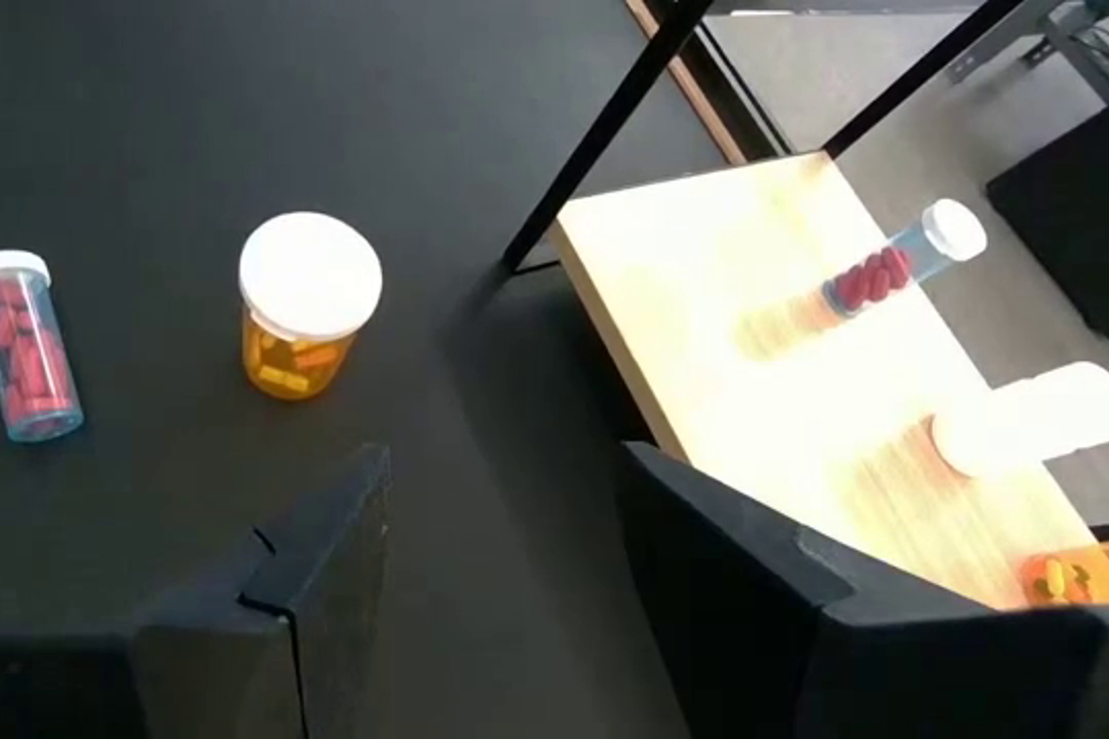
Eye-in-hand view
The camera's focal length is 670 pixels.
**In the camera's view, which way would the red-pill bottle at (1, 276) need to slide to line up with the white cap at (311, 269): left or right?**
right

**Sweeping the red-pill bottle at (1, 276) closer to the white cap at (311, 269): fingers go on which side of the red-pill bottle at (1, 276), right or left, in the camera view?**
left

